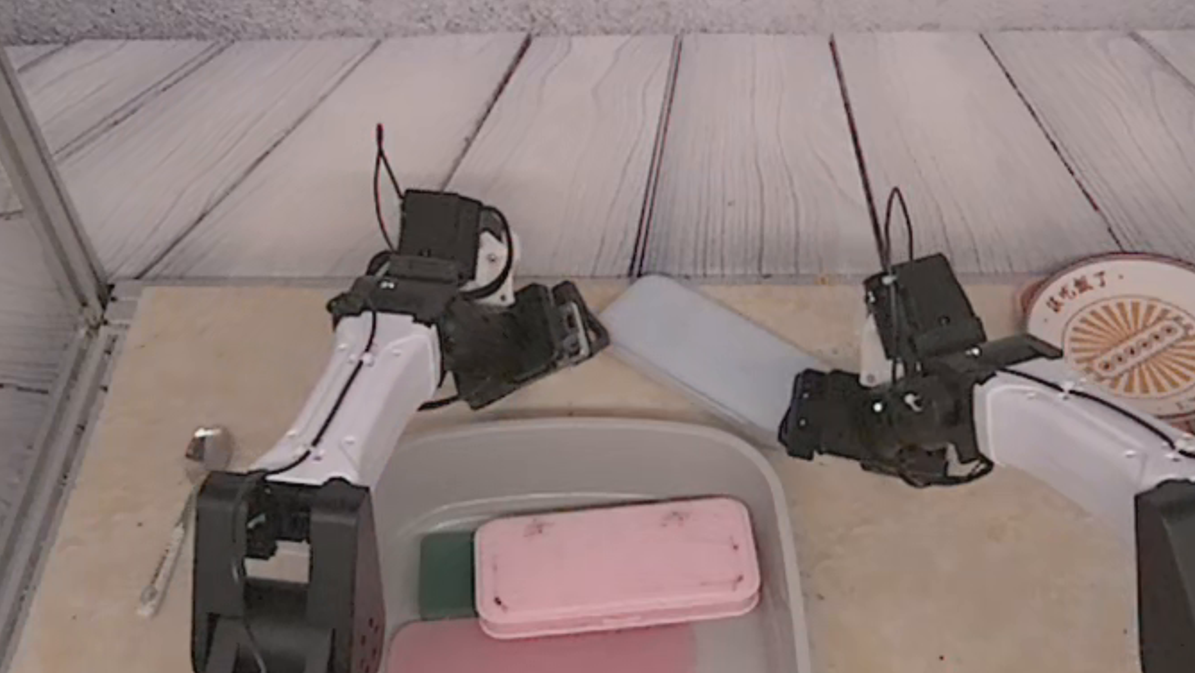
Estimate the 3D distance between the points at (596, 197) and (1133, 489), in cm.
64.1
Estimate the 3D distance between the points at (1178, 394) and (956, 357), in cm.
37.5
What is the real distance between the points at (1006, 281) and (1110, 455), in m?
0.569
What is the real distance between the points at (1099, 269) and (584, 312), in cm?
48.7
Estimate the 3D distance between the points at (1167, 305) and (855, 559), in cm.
38.8
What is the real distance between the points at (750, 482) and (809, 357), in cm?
21.9
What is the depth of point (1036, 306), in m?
1.198
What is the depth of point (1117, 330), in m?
1.185
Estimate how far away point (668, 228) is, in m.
1.224
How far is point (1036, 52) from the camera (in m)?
1.095
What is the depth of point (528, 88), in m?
1.116
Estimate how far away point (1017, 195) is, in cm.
120.2
